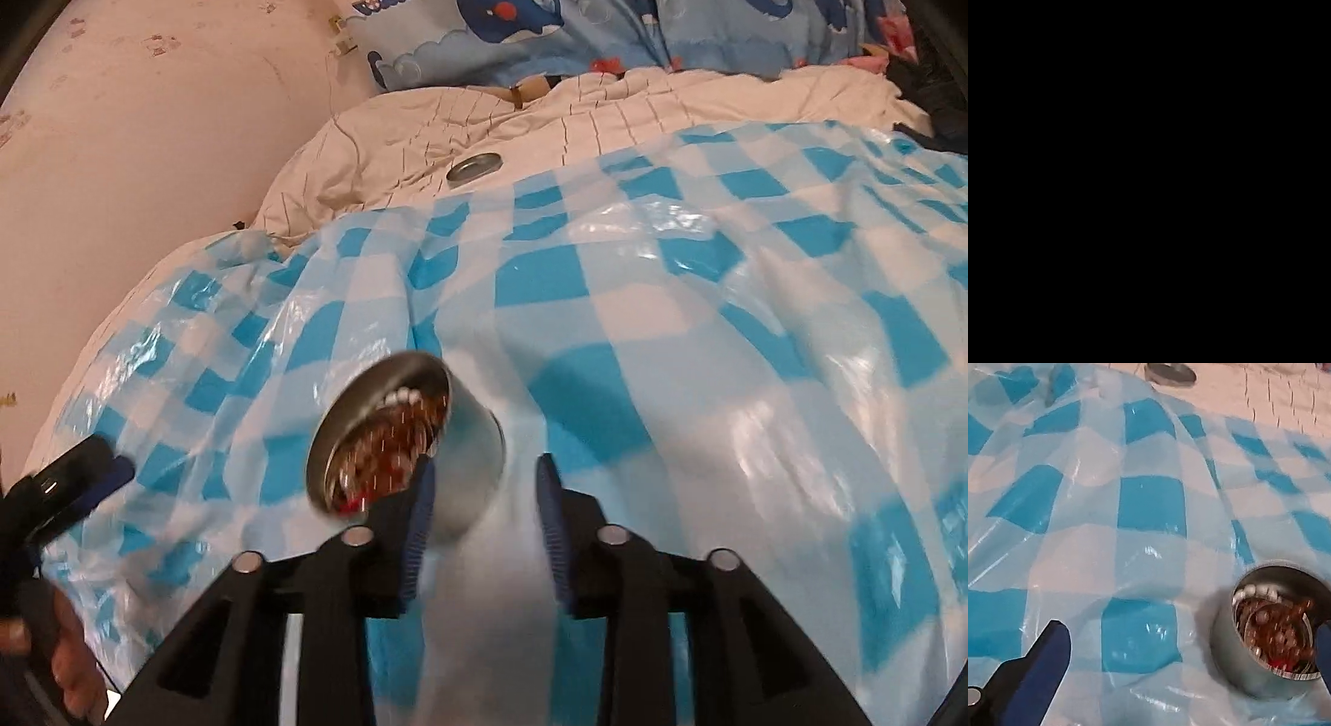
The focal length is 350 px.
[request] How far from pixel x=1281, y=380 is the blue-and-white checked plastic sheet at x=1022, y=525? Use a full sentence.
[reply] Pixel x=1281, y=380 lies at a distance from the blue-and-white checked plastic sheet at x=1022, y=525 of about 708 mm.
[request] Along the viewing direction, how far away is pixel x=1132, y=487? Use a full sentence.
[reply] The range from the camera to pixel x=1132, y=487 is 286 mm.
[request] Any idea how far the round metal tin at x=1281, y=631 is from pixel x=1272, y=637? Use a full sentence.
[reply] The distance from the round metal tin at x=1281, y=631 to pixel x=1272, y=637 is 11 mm.
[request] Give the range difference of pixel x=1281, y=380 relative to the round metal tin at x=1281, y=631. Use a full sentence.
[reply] Along the optical axis, pixel x=1281, y=380 is offset behind the round metal tin at x=1281, y=631 by 465 mm.
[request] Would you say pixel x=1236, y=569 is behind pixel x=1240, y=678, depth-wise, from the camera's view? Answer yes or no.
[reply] Yes.
